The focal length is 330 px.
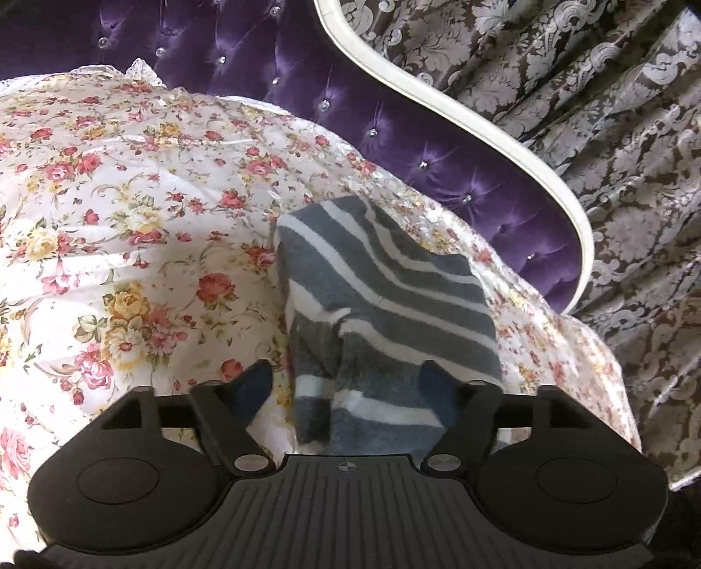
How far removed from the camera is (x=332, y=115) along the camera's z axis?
46.0 cm

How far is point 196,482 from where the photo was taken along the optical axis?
0.168 feet

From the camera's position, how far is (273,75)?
0.416 meters

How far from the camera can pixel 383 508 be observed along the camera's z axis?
0.160 ft

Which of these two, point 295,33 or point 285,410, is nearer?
point 285,410

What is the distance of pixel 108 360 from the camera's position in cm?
13.3

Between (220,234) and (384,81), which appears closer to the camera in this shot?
(220,234)

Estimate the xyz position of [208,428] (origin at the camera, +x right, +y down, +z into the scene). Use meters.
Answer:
(-0.035, 0.034, 0.072)

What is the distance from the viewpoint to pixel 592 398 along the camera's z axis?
1.424ft

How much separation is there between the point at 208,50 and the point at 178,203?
0.346 metres

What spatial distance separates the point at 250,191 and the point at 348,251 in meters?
0.120

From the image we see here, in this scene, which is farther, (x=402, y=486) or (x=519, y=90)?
(x=519, y=90)

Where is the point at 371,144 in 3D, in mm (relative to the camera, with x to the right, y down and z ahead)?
(39, -233, 480)

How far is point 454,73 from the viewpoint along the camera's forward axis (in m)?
0.429

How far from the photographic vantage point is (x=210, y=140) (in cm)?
29.7

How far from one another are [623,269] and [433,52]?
0.618 metres

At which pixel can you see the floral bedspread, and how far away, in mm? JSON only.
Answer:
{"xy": [132, 219], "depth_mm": 187}

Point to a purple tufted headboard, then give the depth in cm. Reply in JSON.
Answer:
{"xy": [394, 123], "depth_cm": 46.0}

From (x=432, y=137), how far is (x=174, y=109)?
1.233 feet
